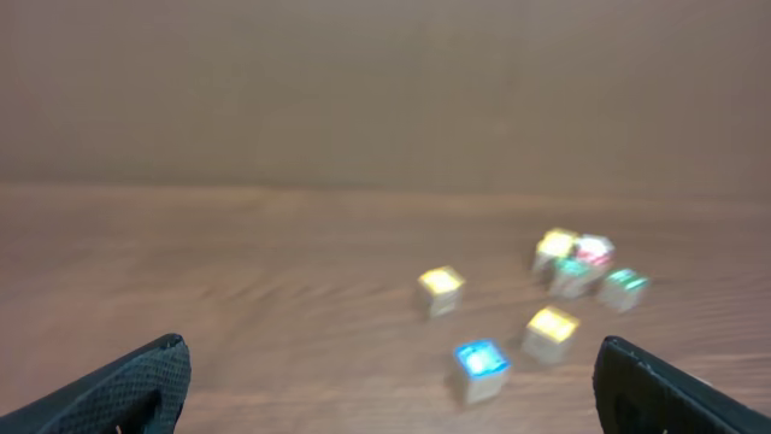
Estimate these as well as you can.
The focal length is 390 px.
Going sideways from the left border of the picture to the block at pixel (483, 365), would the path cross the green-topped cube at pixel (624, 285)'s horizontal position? No.
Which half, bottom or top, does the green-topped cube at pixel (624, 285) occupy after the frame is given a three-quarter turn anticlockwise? Bottom.
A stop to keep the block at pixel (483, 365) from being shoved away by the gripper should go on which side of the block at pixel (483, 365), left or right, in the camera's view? Right.
